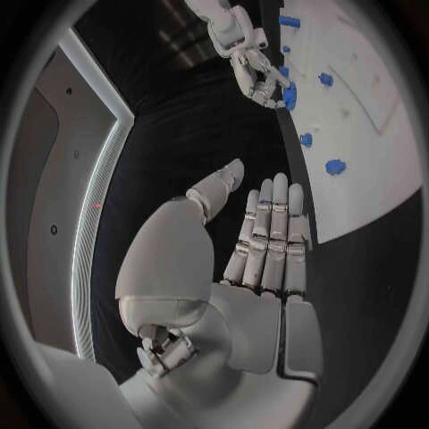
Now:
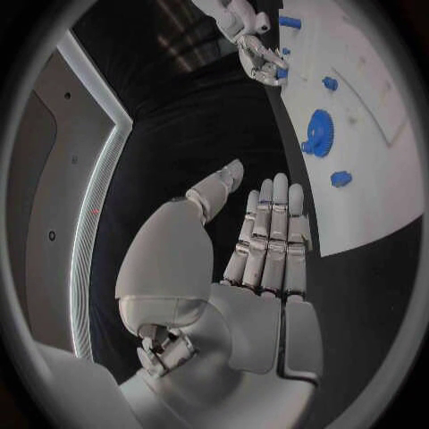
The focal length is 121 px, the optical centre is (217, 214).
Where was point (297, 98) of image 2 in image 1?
[296, 94]
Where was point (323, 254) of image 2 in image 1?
[321, 241]
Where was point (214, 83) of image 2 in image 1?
[216, 79]
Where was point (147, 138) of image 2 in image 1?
[149, 133]
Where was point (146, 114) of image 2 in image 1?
[147, 110]
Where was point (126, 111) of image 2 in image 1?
[128, 106]
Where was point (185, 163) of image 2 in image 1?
[187, 157]
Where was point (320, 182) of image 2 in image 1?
[317, 172]
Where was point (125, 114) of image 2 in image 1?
[127, 109]
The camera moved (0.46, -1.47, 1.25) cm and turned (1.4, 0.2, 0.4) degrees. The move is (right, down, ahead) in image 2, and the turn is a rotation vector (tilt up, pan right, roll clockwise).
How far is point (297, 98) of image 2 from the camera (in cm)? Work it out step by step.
Same point in image 1: (296, 94)
Lens distortion: too large to triangulate
Estimated depth ≈ 19.1 cm
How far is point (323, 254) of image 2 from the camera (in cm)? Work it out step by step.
Same point in image 1: (321, 241)
Lens distortion: too large to triangulate
Estimated depth ≈ 16.1 cm
